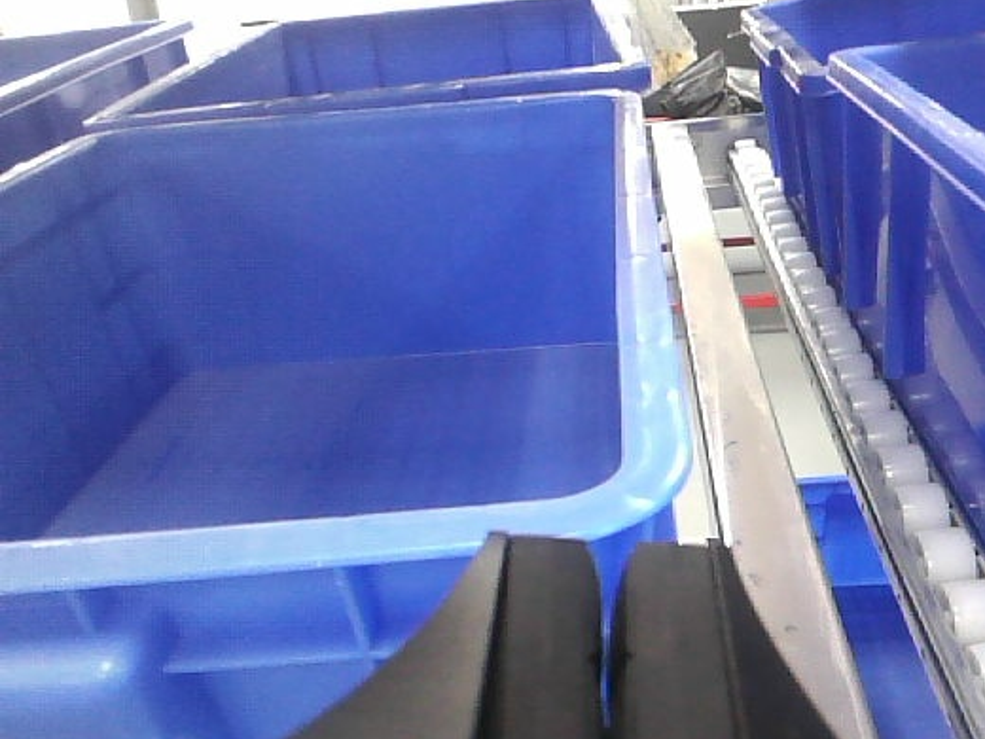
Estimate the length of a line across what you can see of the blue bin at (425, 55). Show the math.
True span: about 36.0 cm
Endpoints: (180, 73), (632, 40)
Apparent span = sqrt((632 - 180)^2 + (73 - 40)^2) = 453 px
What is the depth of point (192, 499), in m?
0.499
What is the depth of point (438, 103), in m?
0.563
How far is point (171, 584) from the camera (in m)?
0.181
